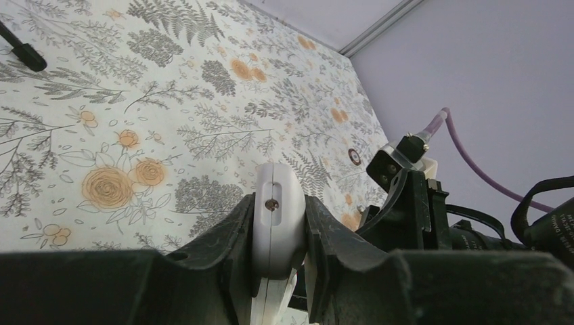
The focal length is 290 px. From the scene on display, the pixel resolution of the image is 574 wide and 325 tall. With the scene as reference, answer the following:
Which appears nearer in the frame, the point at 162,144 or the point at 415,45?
the point at 162,144

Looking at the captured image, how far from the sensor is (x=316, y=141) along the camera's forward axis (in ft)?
1.76

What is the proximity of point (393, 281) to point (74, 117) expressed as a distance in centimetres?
30.4

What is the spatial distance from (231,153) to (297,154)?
0.447ft

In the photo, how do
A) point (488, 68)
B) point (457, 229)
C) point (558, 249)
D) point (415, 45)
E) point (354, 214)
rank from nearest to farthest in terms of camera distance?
point (558, 249), point (457, 229), point (354, 214), point (488, 68), point (415, 45)

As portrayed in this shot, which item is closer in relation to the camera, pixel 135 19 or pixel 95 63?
pixel 95 63

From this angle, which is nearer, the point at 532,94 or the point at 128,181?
the point at 128,181

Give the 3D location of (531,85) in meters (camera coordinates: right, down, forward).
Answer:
(0.539, -0.177, 0.638)

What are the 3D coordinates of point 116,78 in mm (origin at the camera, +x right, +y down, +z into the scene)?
(-180, -92, 302)

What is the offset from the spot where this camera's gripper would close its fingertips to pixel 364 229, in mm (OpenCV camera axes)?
(53, 24, 46)

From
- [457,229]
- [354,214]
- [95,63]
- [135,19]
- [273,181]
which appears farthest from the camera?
[354,214]

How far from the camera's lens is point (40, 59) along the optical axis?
243mm

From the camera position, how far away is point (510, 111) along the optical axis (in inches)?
26.09

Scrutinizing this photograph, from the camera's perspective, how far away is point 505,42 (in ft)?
2.18

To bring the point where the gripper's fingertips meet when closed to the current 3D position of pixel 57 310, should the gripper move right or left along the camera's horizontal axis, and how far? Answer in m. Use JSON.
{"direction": "left", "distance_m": 0.022}

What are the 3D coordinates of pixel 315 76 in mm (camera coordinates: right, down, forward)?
(63, -204, 665)

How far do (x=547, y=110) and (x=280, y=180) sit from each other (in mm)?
768

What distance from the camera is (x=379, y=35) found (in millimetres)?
856

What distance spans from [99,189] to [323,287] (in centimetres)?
23.8

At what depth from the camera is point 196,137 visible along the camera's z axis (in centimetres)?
34.4

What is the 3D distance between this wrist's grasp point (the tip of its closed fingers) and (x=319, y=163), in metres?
0.37

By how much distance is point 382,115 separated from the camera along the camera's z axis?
860 mm

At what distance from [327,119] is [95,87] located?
42.7 cm

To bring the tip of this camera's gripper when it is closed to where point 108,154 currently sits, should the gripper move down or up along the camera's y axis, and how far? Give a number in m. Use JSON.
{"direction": "up", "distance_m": 0.029}

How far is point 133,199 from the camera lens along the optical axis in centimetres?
26.3

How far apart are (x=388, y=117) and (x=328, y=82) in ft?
0.83

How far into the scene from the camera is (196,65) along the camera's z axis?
1.305 feet
